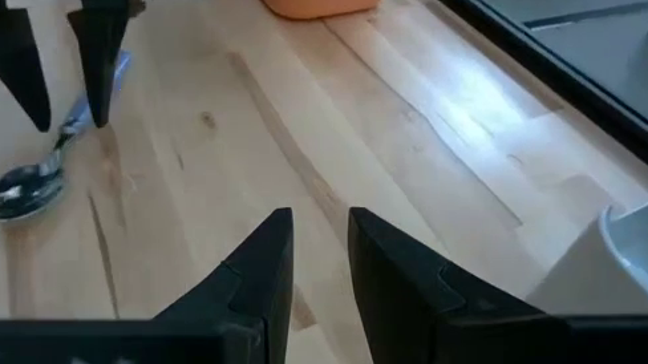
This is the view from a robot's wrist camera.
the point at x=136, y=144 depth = 10.5in.
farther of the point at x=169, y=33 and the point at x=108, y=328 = The point at x=169, y=33.
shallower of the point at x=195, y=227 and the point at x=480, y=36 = The point at x=195, y=227.
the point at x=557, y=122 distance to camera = 13.5in.
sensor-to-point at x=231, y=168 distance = 10.5in.
